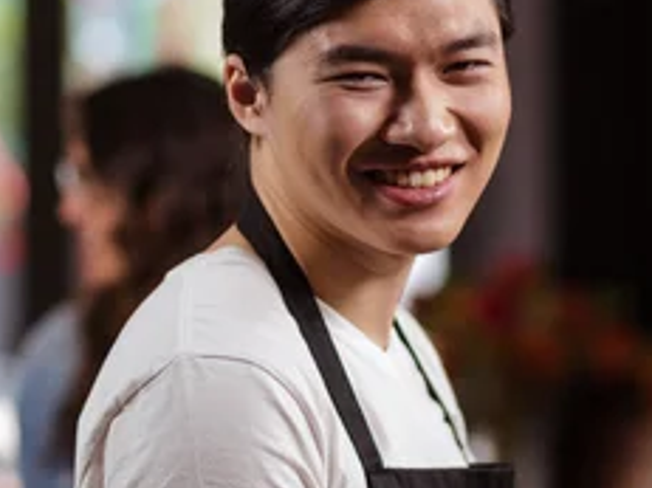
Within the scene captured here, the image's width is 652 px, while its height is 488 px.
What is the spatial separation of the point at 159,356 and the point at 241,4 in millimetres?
248

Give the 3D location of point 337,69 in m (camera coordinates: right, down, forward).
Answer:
(0.01, -0.11, 1.50)

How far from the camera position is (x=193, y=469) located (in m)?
1.42

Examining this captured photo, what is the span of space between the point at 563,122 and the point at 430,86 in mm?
5088

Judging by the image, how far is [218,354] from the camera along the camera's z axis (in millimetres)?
1471

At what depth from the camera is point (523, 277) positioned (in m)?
5.19

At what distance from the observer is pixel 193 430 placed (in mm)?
1431

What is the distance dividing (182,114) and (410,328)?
1.20m

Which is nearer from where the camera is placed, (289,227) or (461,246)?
(289,227)

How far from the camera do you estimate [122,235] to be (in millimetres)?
2992

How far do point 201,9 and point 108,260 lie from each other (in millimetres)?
3727

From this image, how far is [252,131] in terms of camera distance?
1590 millimetres

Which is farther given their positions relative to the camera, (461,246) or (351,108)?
(461,246)

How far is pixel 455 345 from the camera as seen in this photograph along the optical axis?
498cm

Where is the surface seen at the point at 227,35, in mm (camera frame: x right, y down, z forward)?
(-65, -137, 1587)

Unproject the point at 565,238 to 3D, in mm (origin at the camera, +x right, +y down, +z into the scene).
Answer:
(660, -15, 6605)

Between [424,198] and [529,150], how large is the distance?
5115 millimetres

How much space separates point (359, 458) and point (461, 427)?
0.89 ft

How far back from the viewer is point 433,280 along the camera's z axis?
6.94 meters

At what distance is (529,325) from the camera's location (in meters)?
5.13
